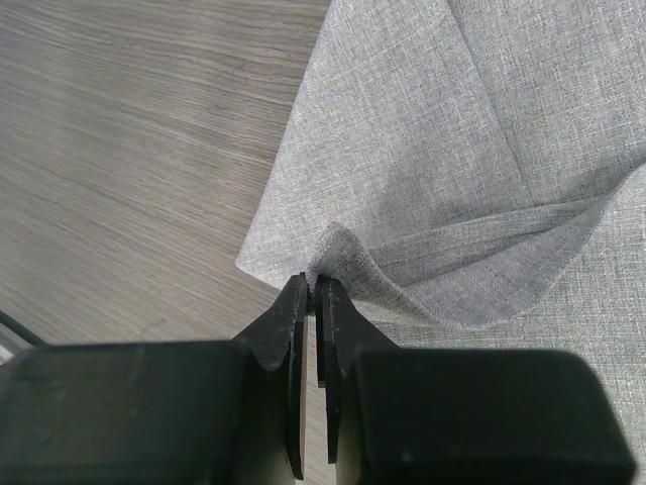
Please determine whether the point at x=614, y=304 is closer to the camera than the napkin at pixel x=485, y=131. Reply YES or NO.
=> YES.
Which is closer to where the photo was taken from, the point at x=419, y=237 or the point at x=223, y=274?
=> point at x=419, y=237
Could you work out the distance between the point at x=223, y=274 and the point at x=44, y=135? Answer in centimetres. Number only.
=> 20.2
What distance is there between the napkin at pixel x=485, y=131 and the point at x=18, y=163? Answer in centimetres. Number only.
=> 37.4
